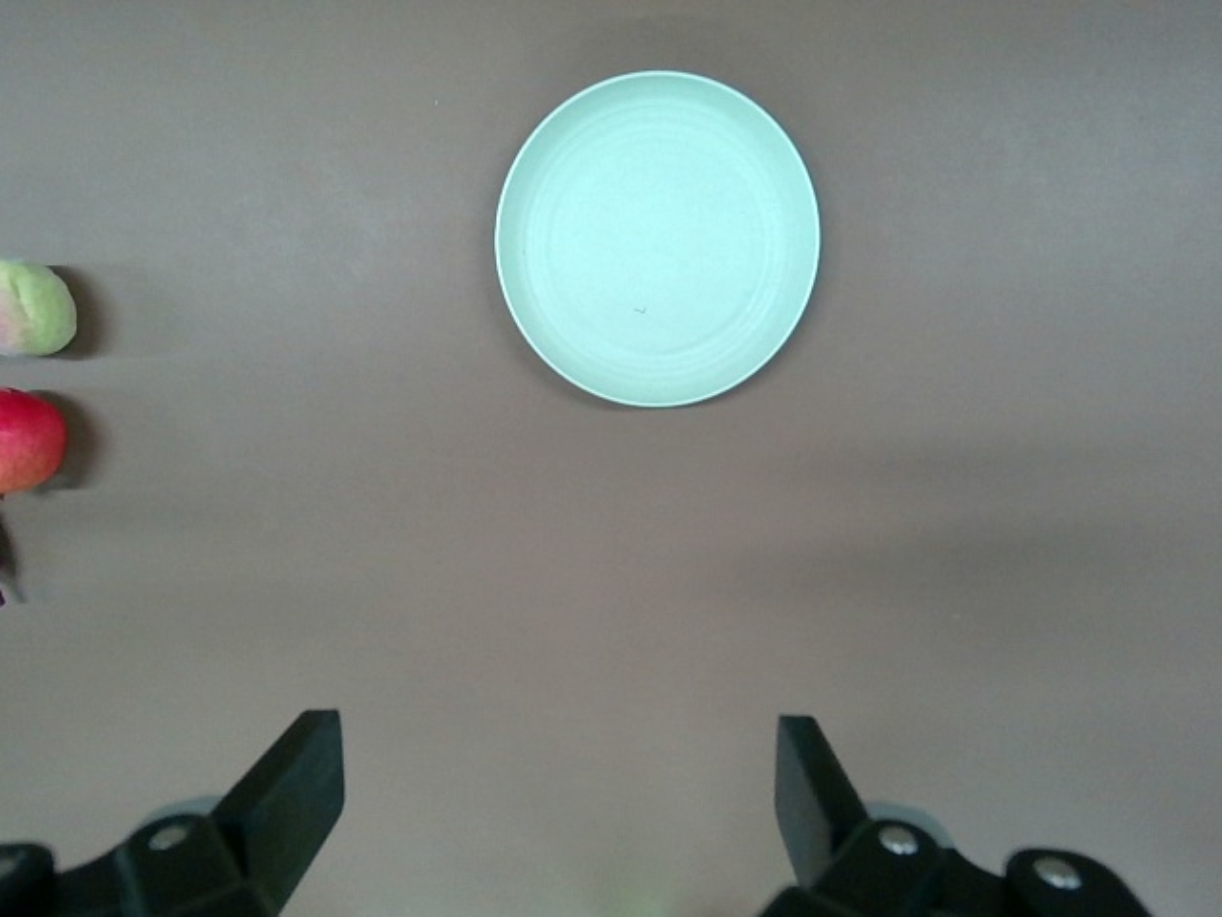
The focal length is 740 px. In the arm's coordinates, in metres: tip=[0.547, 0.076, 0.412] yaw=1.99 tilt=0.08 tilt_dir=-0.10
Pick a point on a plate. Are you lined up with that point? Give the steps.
Plate: at (659, 211)
Spot straight below the gripper: (617, 439)
Gap right in the image ≈ 0.032 m
Gap up in the image ≈ 0.168 m
Image right, in the arm's axes = (cos(yaw), sin(yaw)) = (cos(1.99), sin(1.99)) = (-0.407, 0.913)
Image up, in the arm's axes = (-sin(yaw), cos(yaw)) = (-0.913, -0.407)
Move = gap right × image right + gap up × image up = 0.032 × (-0.407, 0.913) + 0.168 × (-0.913, -0.407) = (-0.166, -0.039) m
Goal = tip + move = (0.547, 0.076) + (-0.166, -0.039) = (0.381, 0.037) m
Distance to move = √((-0.166)² + (-0.039)²) = 0.171 m
Lined up (within 0.02 m)? 0.171 ≥ 0.02, so no
